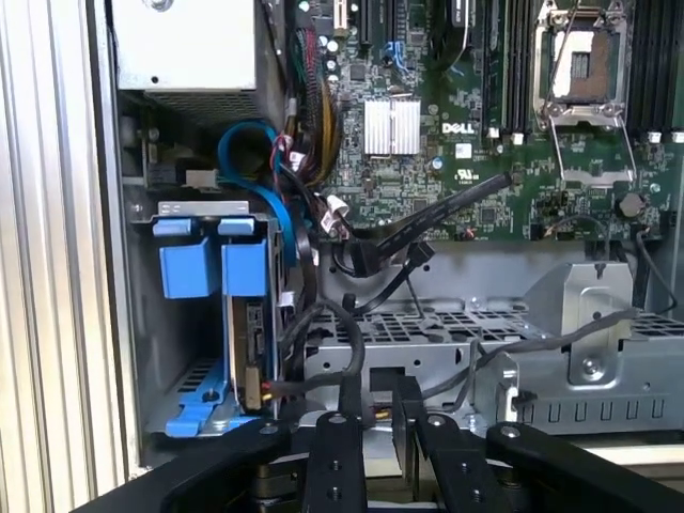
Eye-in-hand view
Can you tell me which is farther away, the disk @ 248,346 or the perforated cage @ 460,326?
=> The perforated cage sits farther back.
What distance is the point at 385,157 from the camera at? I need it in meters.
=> It's about 0.334 m away.
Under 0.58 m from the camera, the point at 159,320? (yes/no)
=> yes
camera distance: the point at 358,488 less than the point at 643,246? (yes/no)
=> yes
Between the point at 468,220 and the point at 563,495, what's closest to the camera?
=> The point at 563,495 is nearer.
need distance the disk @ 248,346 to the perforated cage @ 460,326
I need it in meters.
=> 0.170 m or so.
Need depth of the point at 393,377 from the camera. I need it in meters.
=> The depth is 0.284 m.
